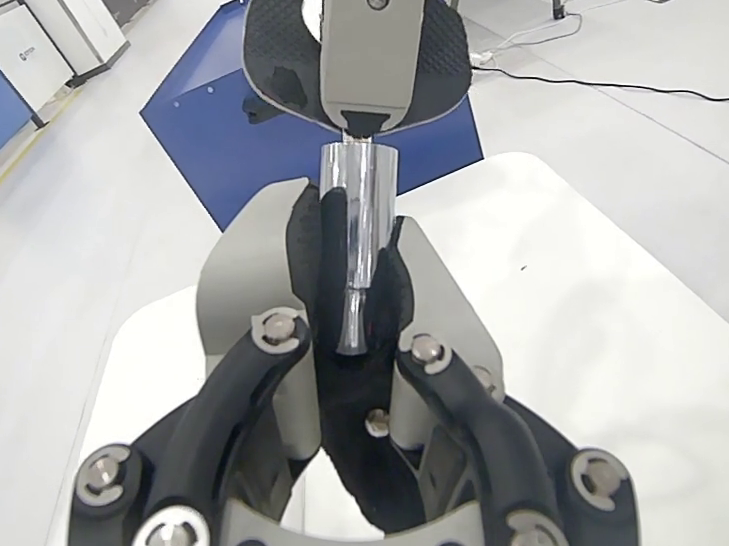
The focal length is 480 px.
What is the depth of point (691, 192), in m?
1.266
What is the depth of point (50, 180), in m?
3.376
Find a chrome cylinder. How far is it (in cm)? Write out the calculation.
Pixel: (355, 166)
Edges: (351, 354), (359, 140)
Size in the image = sqrt((359 - 351)**2 + (354 - 140)**2) = 214 px
Real size ~ 5.0 cm
Distance from the camera = focal length * real size / size in the image = 480 * 5.0 / 214 = 11.2 cm
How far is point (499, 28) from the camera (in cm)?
255.1
